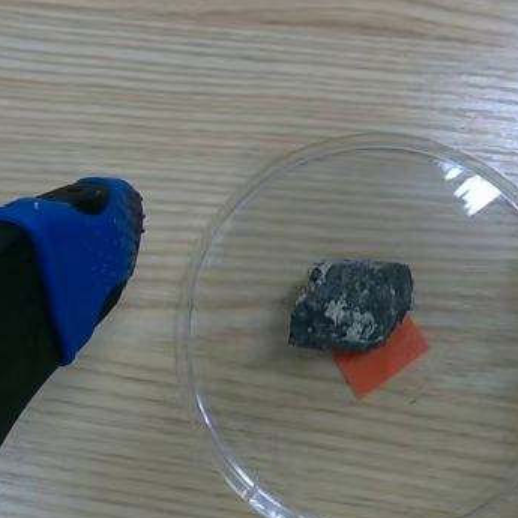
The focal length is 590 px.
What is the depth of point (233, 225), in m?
0.15
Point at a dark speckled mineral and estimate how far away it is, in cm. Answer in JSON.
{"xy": [349, 304], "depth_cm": 12.1}
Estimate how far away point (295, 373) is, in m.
0.14
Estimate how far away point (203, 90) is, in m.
0.15
